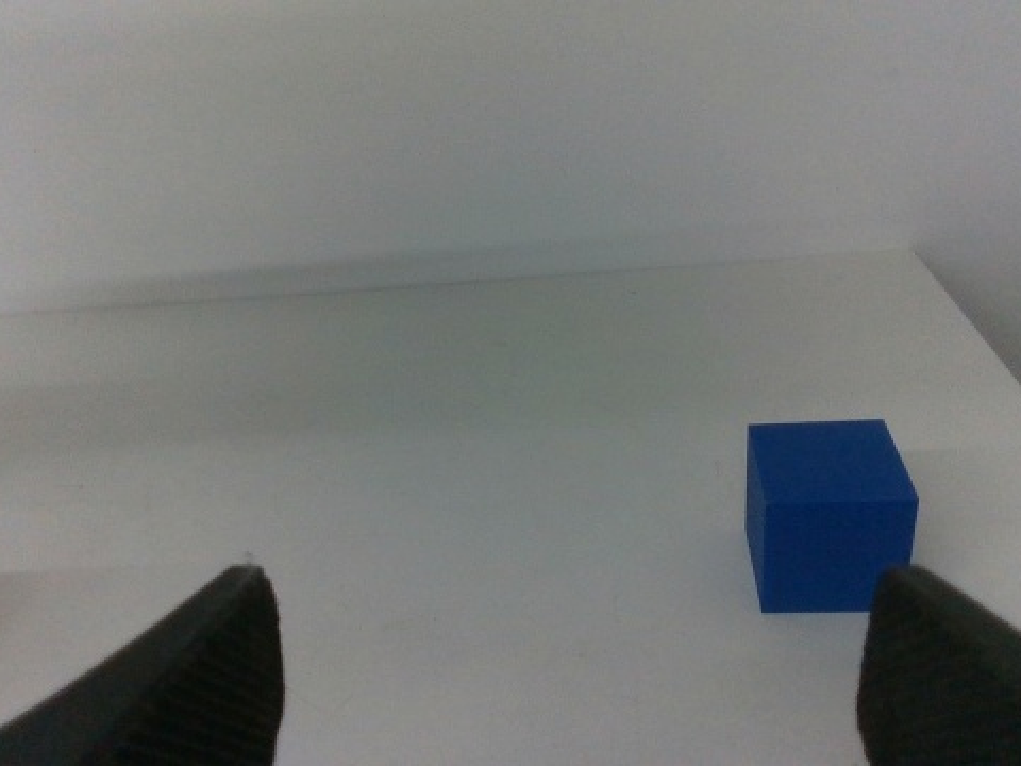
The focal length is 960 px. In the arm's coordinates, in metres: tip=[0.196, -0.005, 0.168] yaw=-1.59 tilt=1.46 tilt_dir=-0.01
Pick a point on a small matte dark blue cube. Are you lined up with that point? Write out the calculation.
Small matte dark blue cube: at (830, 488)
Spot straight below the gripper: below the picture
Offset right in the picture ≈ 0.089 m
Offset up in the picture ≈ 0.189 m
Picture right, in the arm's axes = (cos(yaw), sin(yaw)) = (cos(-1.59), sin(-1.59)) = (-0.019, -1.000)
Picture up, in the arm's axes = (-sin(yaw), cos(yaw)) = (1.000, -0.019)
Move = offset right × picture right + offset up × picture up = 0.089 × (-0.019, -1.000) + 0.189 × (1.000, -0.019) = (0.187, -0.093) m
Goal = tip + move = (0.196, -0.005) + (0.187, -0.093) = (0.383, -0.098) m
Distance to move = √(0.187² + (-0.093)²) = 0.209 m
Lined up (within 0.02 m)? 0.209 ≥ 0.02, so no
